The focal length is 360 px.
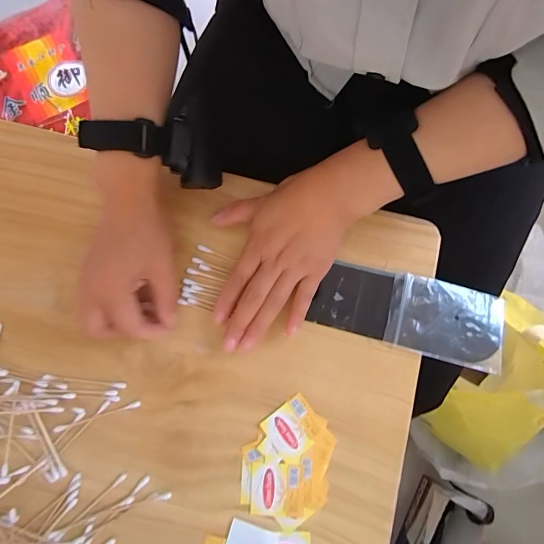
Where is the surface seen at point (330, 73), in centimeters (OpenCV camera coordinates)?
(5.3, -18.1, 31.4)

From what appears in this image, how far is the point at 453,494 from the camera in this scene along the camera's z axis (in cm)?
74.8

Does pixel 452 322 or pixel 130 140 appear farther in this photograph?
pixel 452 322

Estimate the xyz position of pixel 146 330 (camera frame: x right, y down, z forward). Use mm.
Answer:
(-102, 46, 294)

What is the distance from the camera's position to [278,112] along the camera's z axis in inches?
13.14

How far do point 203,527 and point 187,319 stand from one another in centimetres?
16.6

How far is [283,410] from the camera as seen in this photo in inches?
12.38

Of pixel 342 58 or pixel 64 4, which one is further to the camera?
pixel 64 4

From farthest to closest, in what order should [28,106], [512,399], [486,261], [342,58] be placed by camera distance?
[28,106] → [512,399] → [486,261] → [342,58]

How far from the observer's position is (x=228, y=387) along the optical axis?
1.034ft

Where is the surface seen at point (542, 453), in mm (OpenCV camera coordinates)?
(553, 366, 771)

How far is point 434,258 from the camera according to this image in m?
0.334

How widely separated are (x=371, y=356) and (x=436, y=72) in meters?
0.224

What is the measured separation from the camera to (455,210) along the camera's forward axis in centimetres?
36.6

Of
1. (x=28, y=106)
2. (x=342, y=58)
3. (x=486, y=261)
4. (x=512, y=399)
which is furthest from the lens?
(x=28, y=106)

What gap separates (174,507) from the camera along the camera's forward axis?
1.004 ft

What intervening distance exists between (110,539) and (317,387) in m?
0.204

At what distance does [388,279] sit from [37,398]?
0.322 metres

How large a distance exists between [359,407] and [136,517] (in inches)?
7.98

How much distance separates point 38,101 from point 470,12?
3.524 ft

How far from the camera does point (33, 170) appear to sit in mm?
350

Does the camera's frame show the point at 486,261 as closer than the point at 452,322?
No

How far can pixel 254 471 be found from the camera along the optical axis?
1.015ft
